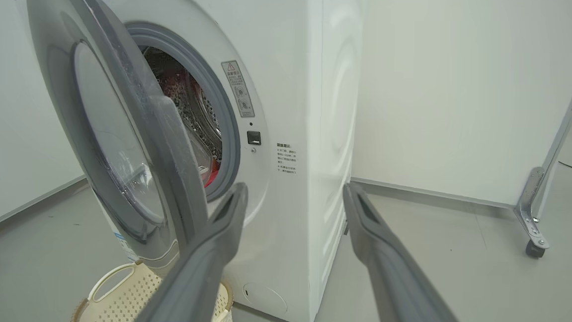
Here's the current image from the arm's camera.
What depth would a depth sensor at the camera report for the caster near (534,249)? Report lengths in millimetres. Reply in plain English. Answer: 644 mm from the camera.
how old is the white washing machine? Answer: Can't tell its age from a photo.
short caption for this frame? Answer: Gripper facing a front-load washing machine
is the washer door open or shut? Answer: It's open.
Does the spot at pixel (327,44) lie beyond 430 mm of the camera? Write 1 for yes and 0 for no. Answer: 0
